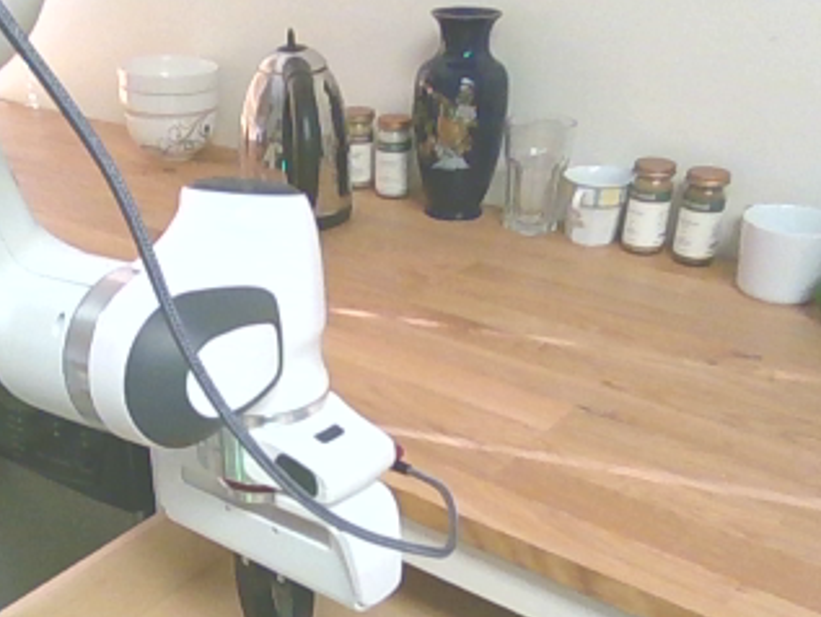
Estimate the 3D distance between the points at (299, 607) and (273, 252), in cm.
26.0
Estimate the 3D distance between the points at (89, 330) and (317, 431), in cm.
16.0
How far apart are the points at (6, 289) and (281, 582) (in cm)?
26.7
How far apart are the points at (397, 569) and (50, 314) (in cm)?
26.1
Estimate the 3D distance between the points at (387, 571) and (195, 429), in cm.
16.9
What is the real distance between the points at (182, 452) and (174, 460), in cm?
1.4
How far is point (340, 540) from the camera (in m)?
0.61
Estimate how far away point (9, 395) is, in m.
0.59
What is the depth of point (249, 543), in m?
0.68
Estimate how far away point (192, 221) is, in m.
0.55
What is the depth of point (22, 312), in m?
0.55
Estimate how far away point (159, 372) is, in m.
0.51
